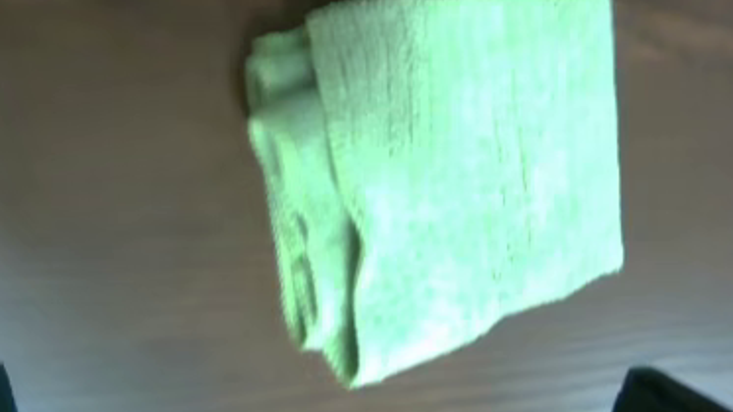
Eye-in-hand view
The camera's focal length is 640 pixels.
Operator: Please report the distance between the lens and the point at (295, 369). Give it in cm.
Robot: 23.8 centimetres.
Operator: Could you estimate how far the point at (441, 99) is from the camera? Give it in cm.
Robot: The point at (441, 99) sits about 21.5 centimetres away.
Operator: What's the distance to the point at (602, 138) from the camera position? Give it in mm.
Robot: About 256 millimetres from the camera.
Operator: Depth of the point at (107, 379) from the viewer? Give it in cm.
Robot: Around 20.1 centimetres.
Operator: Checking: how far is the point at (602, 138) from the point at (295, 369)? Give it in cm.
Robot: That's roughly 14.7 centimetres.
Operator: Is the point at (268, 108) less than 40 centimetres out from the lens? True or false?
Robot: true
